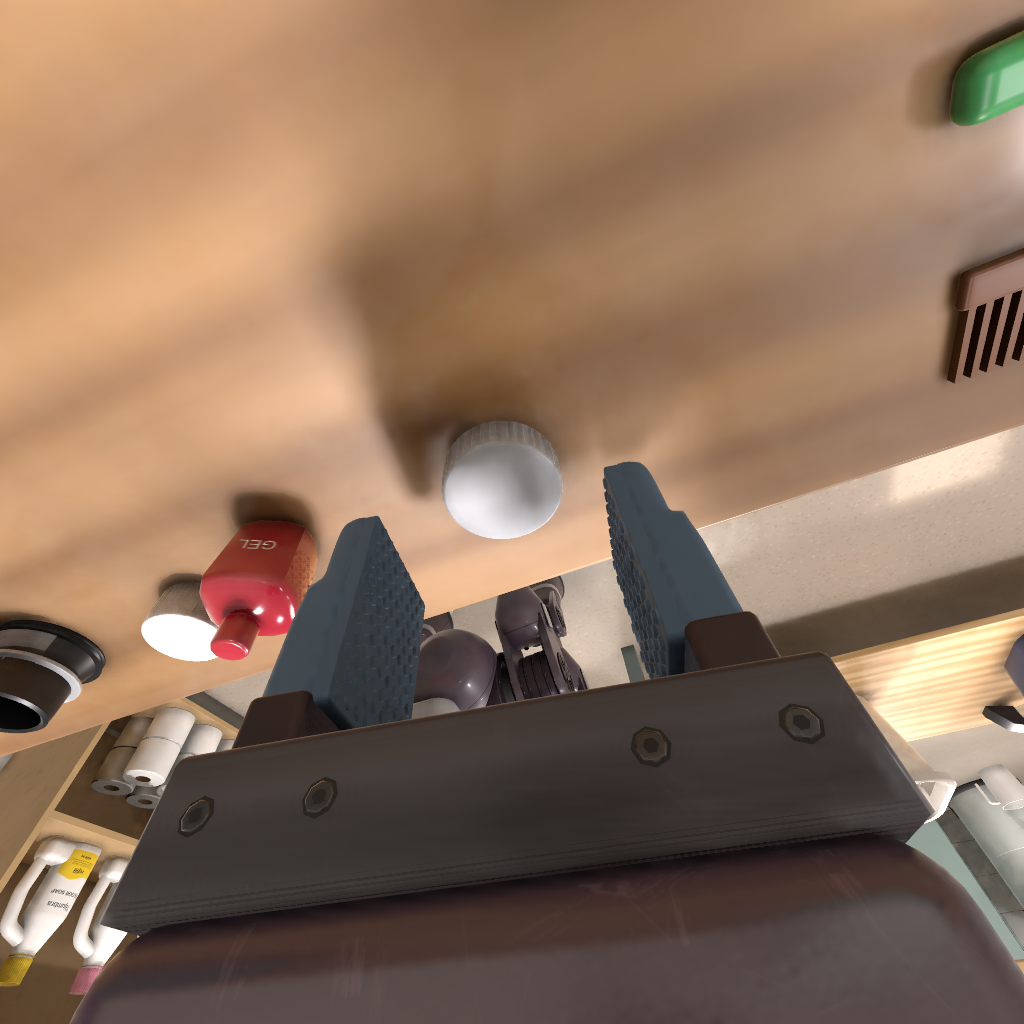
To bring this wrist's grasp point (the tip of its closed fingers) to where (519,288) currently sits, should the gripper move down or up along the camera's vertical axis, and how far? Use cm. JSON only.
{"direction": "up", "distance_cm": 6.9}

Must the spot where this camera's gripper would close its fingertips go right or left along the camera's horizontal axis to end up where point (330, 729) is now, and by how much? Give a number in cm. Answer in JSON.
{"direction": "left", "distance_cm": 3.1}

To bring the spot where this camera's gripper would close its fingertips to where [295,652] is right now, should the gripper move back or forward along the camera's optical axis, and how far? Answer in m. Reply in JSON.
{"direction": "back", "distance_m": 0.041}

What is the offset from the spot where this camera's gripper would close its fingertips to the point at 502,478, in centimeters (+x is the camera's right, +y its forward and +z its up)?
(-0.1, 1.4, 1.9)

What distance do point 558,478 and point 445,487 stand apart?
36 mm

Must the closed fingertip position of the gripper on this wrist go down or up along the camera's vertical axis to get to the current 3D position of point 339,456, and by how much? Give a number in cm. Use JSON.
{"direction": "up", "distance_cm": 2.7}

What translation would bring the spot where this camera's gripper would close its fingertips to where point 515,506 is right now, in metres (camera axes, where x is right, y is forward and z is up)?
(0.003, 0.021, 0.011)

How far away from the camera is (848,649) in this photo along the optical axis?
5.422ft

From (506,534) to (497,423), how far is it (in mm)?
38

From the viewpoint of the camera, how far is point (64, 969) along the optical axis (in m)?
1.27

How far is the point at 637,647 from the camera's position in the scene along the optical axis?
5.182 feet

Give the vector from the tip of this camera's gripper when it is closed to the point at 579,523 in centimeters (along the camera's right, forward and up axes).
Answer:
(2.8, 4.6, 0.4)

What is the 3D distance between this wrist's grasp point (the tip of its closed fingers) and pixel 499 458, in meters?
0.03

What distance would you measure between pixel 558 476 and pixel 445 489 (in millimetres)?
36

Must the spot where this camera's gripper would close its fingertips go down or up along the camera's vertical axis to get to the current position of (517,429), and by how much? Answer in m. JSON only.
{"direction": "up", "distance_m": 0.035}

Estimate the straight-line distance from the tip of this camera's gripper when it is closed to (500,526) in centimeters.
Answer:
2.7

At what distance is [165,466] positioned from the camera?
15.2cm

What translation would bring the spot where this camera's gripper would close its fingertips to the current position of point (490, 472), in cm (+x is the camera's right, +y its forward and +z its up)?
(-0.5, 1.3, 2.1)

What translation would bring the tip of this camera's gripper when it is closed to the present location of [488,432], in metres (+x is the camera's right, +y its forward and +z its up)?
(-0.005, 0.012, 0.033)

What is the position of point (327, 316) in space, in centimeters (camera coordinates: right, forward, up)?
(-5.0, 12.6, 5.3)
